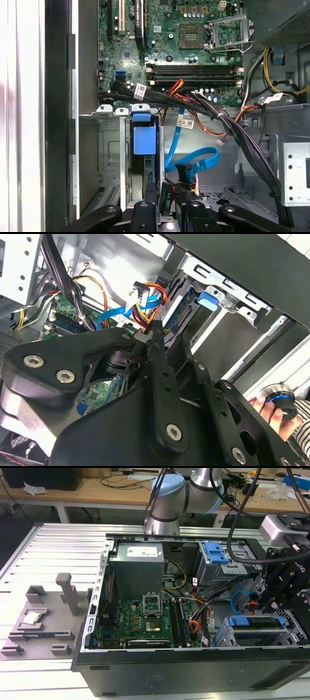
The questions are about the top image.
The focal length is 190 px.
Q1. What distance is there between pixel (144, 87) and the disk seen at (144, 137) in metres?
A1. My estimate is 0.085 meters.

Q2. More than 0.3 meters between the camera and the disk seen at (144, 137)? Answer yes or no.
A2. no

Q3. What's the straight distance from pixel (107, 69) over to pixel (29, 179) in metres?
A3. The distance is about 0.240 meters.

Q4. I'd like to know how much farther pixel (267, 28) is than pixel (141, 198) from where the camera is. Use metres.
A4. Depth difference is 0.084 meters.

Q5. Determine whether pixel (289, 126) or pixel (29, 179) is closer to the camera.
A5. The closer one is pixel (289, 126).

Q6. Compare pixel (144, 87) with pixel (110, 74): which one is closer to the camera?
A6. It's pixel (144, 87).

